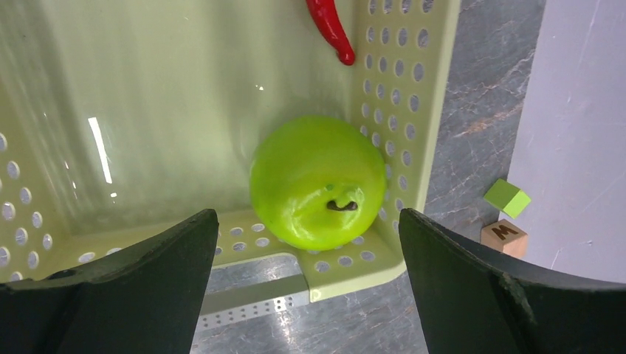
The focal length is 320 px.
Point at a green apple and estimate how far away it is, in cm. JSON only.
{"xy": [318, 184], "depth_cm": 16.2}
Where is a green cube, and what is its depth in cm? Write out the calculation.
Location: (505, 195)
Endpoints: (499, 209), (516, 187)
Apparent size = √((516 - 499)² + (209 - 187)²) = 28 px
True size ≈ 2.5 cm
Depth = focal length · true size / apparent size = 320 · 2.5 / 28 = 28.6 cm
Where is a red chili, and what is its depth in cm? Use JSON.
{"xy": [331, 29], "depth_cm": 18.5}
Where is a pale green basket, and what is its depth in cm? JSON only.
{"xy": [150, 86], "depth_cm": 18.0}
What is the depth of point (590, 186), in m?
0.265
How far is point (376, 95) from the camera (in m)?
0.192
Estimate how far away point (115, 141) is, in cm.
18.6
